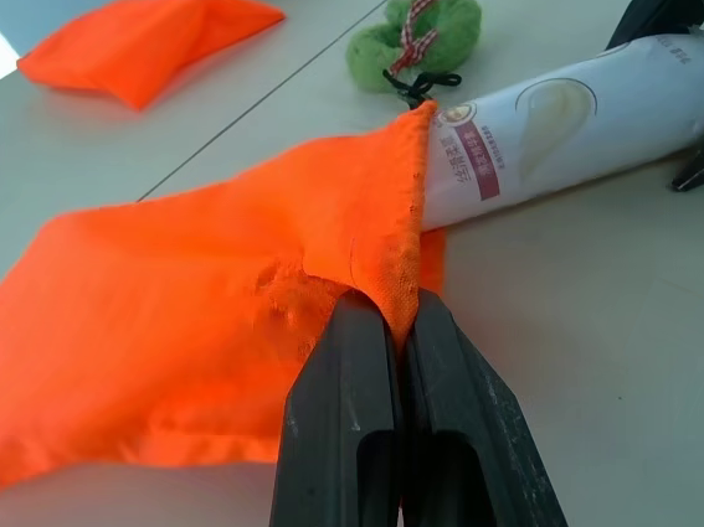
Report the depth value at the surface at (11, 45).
66.3 centimetres

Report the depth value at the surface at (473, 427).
6.2 centimetres

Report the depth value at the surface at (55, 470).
16.1 centimetres

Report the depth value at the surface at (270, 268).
13.1 centimetres

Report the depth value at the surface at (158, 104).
33.4 centimetres

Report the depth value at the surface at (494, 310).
15.7 centimetres

